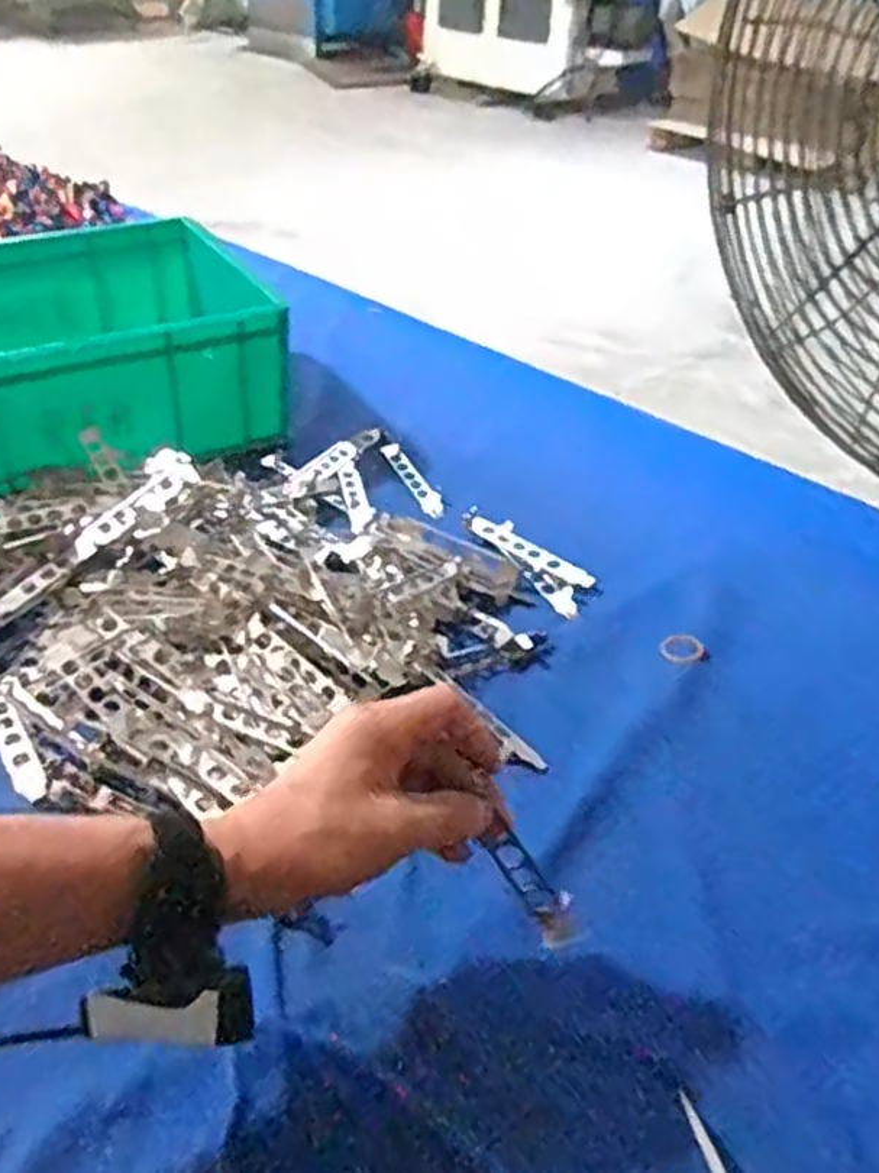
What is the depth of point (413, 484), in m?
0.899
